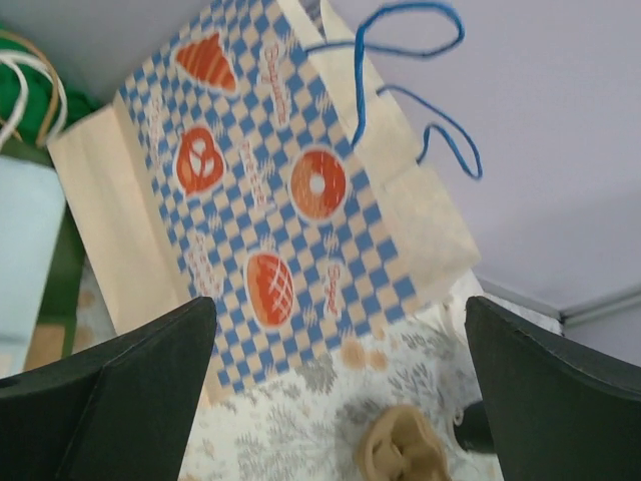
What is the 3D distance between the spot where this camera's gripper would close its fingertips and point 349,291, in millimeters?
111

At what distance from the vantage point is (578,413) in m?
0.075

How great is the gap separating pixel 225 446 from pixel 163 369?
15.04 inches

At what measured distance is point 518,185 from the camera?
570mm

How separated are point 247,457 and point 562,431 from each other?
43.0 centimetres

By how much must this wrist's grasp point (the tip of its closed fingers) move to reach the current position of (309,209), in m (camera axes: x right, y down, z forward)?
(-0.014, -0.040, 0.133)

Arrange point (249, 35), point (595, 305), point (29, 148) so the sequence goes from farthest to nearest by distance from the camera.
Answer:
1. point (595, 305)
2. point (29, 148)
3. point (249, 35)

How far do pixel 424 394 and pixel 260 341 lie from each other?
1.250 feet

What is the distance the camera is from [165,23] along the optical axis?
1.368 feet

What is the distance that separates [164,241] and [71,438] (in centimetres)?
29.8

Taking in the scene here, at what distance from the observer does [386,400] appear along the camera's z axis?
0.562m

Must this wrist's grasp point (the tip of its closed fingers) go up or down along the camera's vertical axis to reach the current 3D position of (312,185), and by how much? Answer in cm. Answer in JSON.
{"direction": "up", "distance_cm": 5.6}

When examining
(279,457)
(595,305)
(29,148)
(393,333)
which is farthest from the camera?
(595,305)

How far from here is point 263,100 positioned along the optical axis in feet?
0.978

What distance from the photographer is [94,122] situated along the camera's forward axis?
1.329ft

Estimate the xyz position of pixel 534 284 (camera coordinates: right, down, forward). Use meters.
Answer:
(0.416, 0.085, 0.809)

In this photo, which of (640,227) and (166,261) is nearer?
(166,261)

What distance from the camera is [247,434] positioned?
0.457 m

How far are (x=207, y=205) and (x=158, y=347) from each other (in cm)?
23.4

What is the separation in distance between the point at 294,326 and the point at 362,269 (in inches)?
2.56

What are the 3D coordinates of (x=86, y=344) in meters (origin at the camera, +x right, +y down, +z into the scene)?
(-0.222, 0.099, 0.421)

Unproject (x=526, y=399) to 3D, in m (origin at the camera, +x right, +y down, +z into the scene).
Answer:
(0.048, 0.037, 0.097)

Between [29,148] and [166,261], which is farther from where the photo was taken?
[29,148]

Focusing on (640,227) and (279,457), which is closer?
(279,457)

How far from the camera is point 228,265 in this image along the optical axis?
315 millimetres

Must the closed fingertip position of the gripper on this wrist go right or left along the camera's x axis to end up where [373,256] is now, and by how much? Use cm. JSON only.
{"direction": "right", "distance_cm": 2.3}

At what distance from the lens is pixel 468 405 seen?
0.629 meters
